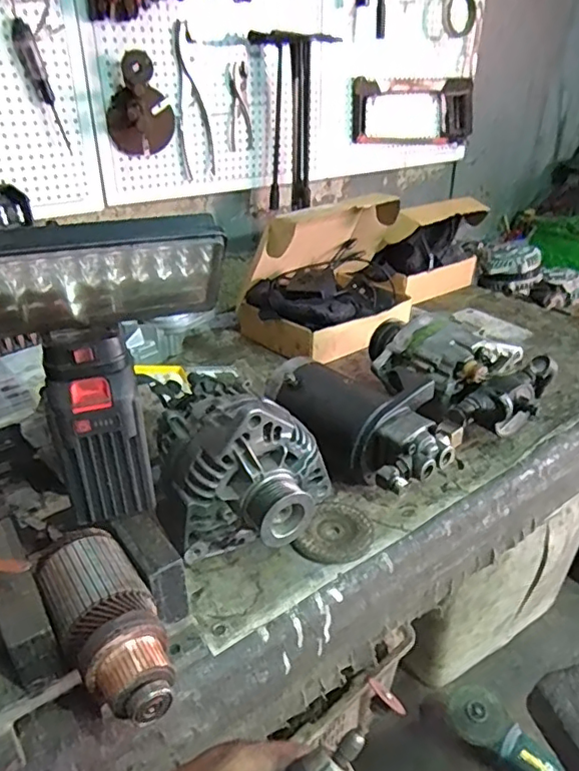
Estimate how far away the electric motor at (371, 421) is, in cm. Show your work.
Edges: (280, 405), (447, 435)
Real span ~ 21.8 cm
Span in the image = sqrt((447 - 280)**2 + (435 - 405)**2) = 170 px
Focal length ~ 570 px
Depth = focal length * real span / span in the image = 570 * 21.8 / 170 = 73.1 cm
